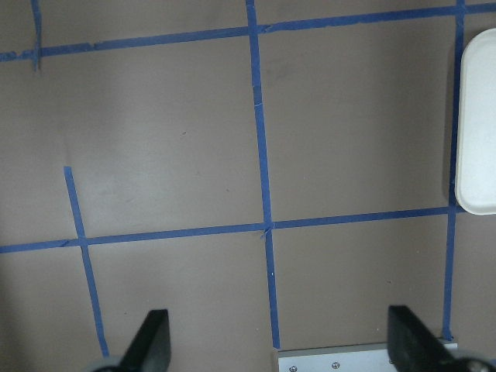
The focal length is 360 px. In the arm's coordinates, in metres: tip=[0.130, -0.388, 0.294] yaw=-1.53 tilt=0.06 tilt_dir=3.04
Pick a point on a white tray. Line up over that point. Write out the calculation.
White tray: at (476, 162)
Where the gripper would land: (261, 190)
Gap right in the picture ≈ 0.269 m
Gap up in the picture ≈ 0.028 m
Picture right, in the arm's axes = (cos(yaw), sin(yaw)) = (cos(-1.53), sin(-1.53)) = (0.041, -0.999)
Picture up, in the arm's axes = (-sin(yaw), cos(yaw)) = (0.999, 0.041)
Move = gap right * picture right + gap up * picture up = 0.269 * (0.041, -0.999) + 0.028 * (0.999, 0.041) = (0.039, -0.268) m
Goal = tip + move = (0.130, -0.388) + (0.039, -0.268) = (0.169, -0.656) m
Length of the move = sqrt(0.039^2 + (-0.268)^2) = 0.271 m
Lined up before moving (within 0.02 m)? 0.271 >= 0.02, so no
